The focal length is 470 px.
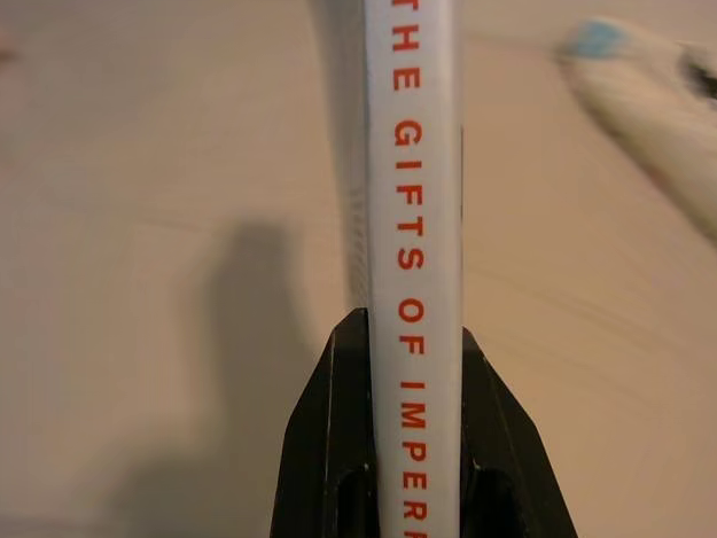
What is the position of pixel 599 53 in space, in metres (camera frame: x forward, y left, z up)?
(0.809, -0.420, 0.376)

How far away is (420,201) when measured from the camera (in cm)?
6.3

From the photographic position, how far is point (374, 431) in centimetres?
6.6

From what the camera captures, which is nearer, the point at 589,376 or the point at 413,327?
the point at 413,327

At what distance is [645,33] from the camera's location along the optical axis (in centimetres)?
84.0

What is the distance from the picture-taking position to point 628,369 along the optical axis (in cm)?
43.7

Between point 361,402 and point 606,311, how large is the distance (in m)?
0.476

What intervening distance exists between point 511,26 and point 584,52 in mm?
142

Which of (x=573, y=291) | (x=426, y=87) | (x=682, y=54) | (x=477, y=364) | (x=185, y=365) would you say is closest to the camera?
(x=426, y=87)

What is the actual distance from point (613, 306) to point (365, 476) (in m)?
0.497

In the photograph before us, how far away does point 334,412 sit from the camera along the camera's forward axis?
0.242 ft

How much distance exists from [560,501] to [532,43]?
3.263 feet

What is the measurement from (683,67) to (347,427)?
1.021 meters

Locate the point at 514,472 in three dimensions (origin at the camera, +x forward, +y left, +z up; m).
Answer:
(0.066, -0.022, -0.029)

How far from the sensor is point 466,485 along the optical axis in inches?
2.65

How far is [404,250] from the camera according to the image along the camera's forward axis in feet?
0.209

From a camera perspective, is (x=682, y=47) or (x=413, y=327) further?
(x=682, y=47)

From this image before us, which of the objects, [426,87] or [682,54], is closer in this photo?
[426,87]

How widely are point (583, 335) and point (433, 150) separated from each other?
1.461 ft

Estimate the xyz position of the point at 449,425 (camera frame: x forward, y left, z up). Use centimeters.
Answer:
(6.3, -1.2, -2.1)

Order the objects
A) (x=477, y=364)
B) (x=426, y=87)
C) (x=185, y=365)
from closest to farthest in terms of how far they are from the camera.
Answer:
(x=426, y=87), (x=477, y=364), (x=185, y=365)

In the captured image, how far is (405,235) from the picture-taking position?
0.064 meters

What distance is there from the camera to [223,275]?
41.5cm
